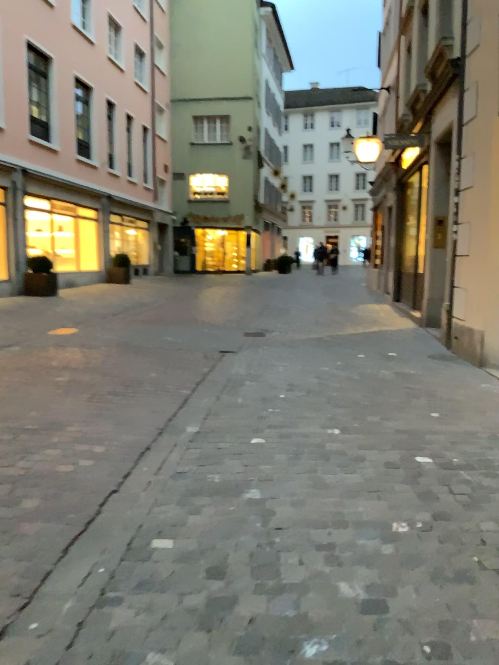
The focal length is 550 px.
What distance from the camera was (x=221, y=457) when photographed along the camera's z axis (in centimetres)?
335

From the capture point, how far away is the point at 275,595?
2002 millimetres

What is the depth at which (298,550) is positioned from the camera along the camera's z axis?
230 cm

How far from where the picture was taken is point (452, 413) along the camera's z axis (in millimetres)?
4117

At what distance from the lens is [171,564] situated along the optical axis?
2223 mm

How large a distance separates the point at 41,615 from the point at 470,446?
2.59 m

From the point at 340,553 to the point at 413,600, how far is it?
1.25 feet

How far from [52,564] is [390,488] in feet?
5.48

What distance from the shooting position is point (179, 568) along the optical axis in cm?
219

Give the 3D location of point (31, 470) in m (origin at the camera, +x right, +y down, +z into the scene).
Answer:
(-1.22, 0.81, 3.09)

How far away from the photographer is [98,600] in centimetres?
200

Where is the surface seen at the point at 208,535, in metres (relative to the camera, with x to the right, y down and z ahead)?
(-0.18, 0.93, 2.44)

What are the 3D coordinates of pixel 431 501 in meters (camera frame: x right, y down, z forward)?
(0.90, 0.87, 2.73)

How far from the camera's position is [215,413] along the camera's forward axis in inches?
166

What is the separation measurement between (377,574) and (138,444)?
1.88 m

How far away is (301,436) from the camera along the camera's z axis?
3705 mm
